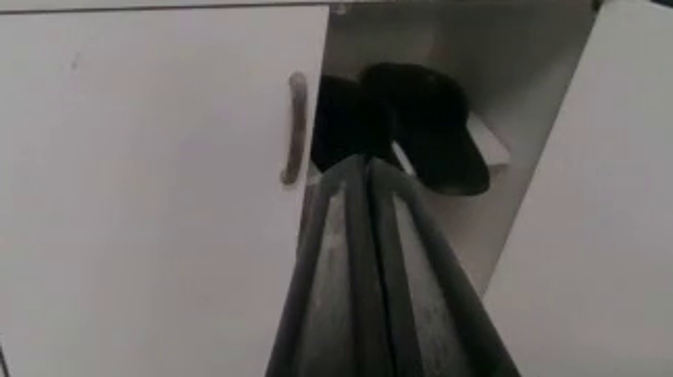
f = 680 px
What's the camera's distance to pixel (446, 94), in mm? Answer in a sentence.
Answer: Pixel (446, 94) appears at a camera distance of 684 millimeters.
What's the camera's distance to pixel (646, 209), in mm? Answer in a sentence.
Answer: Pixel (646, 209) appears at a camera distance of 575 millimeters.
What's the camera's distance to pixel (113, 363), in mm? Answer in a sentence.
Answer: Pixel (113, 363) appears at a camera distance of 542 millimeters.
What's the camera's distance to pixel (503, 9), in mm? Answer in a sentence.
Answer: Pixel (503, 9) appears at a camera distance of 643 millimeters.
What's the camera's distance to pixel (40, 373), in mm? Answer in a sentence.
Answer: Pixel (40, 373) appears at a camera distance of 516 millimeters.
